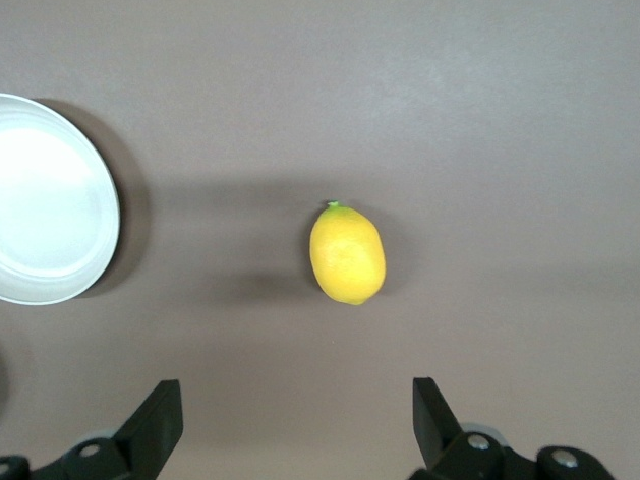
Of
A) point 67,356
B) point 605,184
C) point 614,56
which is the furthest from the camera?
point 67,356

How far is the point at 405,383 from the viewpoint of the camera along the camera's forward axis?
1.334 ft

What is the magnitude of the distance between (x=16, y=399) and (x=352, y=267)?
0.43 metres

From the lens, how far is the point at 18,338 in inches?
16.91

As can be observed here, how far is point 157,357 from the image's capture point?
16.60 inches

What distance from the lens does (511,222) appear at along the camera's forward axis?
35.7 centimetres

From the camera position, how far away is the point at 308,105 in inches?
13.59

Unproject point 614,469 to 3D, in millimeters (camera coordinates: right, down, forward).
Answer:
(313, 245, 413)

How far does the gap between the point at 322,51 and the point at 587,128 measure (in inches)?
9.31

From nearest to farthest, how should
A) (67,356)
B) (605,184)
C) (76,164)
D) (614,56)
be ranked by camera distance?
(614,56) < (605,184) < (76,164) < (67,356)

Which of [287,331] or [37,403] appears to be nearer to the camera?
[287,331]

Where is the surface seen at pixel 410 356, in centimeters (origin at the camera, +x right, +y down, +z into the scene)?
(9.2, 11.9, 39.9)

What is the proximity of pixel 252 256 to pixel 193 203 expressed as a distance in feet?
0.25

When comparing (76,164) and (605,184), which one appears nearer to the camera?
(605,184)

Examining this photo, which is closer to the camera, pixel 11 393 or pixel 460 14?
pixel 460 14

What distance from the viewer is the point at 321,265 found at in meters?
0.33

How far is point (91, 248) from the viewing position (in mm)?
384

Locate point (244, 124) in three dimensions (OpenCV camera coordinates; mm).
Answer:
(-67, -104, 353)

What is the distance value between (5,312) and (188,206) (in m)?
0.24

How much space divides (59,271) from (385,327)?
33.1 cm

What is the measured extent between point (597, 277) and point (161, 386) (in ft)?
1.27

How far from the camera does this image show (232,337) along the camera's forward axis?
408mm

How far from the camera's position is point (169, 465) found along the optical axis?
1.503 feet
